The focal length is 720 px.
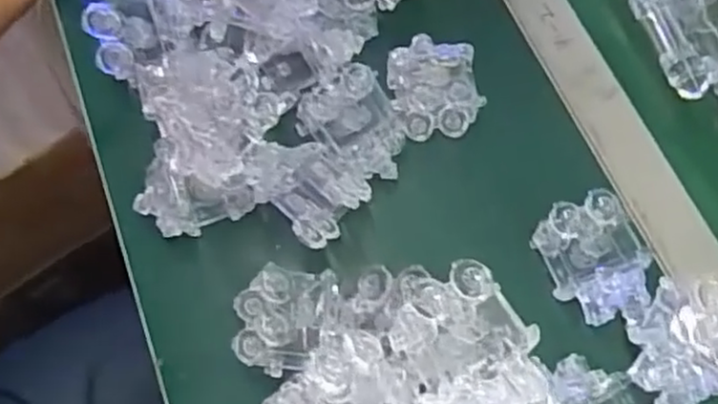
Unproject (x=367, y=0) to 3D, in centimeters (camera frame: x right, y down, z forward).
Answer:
(0.5, -13.3, 47.5)

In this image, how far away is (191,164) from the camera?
16.19 inches

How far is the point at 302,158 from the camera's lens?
41.7 centimetres

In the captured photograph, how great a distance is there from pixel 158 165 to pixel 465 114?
197mm

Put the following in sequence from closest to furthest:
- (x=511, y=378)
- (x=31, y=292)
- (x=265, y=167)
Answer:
(x=511, y=378)
(x=265, y=167)
(x=31, y=292)

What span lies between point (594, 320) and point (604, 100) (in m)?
0.158

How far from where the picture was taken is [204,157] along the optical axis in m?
0.409

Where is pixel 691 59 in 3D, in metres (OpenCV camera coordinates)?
(0.214, -0.091, 0.458)

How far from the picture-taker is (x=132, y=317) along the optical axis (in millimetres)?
635

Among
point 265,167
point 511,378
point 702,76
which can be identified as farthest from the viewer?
point 702,76

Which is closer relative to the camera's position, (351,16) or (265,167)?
(265,167)

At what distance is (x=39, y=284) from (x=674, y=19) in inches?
29.59

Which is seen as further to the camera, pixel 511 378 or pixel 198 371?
pixel 198 371

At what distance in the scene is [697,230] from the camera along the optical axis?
16.96 inches

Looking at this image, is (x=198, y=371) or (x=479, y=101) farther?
(x=479, y=101)

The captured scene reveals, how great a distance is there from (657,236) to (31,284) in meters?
0.727

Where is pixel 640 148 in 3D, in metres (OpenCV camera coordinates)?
(0.181, -0.035, 0.461)

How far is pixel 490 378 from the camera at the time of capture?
0.336m

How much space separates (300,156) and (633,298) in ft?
0.684

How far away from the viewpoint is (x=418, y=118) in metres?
0.465

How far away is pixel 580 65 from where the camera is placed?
49.6 cm

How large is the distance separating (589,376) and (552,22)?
0.835 feet

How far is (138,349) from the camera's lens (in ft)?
2.083
